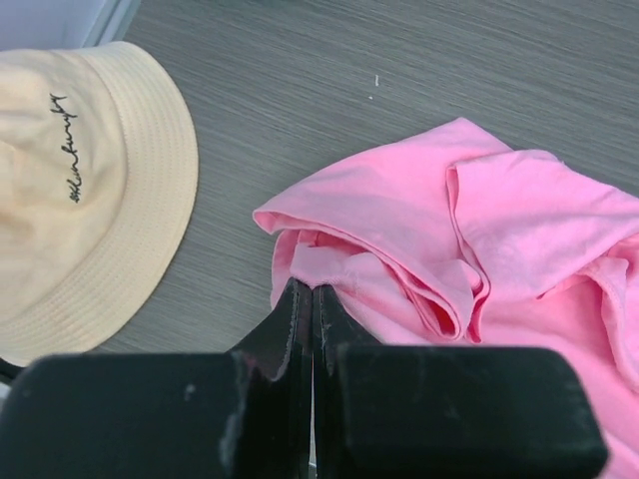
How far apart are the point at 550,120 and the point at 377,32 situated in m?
0.177

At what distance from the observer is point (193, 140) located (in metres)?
0.353

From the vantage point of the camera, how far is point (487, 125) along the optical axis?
13.77 inches

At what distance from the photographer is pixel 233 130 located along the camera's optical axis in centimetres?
35.6

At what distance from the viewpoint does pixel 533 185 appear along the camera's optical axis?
1.006ft

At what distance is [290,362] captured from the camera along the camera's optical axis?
73mm

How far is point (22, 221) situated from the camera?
12.81 inches

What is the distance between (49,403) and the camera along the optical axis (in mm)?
31

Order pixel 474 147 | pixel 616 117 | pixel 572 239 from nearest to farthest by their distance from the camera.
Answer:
pixel 572 239
pixel 474 147
pixel 616 117

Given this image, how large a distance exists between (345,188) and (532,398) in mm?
269

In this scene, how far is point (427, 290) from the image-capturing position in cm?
26.8

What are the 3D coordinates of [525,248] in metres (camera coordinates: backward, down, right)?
(-0.296, 0.006, 0.156)

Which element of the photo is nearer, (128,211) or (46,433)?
(46,433)

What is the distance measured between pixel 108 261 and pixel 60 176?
3.06 inches

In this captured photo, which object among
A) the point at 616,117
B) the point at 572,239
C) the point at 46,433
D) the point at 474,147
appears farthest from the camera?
the point at 616,117

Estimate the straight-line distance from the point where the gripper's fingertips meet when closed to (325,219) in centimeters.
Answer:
13.2

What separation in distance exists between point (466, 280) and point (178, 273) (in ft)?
0.780

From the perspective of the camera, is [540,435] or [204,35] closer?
[540,435]

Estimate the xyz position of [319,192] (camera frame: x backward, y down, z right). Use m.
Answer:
(-0.290, -0.037, -0.001)

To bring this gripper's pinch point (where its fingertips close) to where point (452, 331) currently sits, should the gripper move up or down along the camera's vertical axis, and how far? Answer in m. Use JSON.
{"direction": "down", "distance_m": 0.045}

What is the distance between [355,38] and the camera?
1.196 feet

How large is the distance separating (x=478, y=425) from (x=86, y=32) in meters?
0.514

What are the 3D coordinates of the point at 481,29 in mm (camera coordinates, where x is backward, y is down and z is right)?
(-362, -198, 151)

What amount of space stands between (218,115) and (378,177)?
163 millimetres

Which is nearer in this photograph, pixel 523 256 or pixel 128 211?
pixel 523 256

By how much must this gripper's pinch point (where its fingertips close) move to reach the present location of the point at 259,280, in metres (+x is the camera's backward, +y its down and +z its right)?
(-0.189, 0.016, -0.049)

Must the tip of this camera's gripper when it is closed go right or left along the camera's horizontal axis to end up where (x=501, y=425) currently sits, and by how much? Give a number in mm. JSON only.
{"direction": "right", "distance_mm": 18}
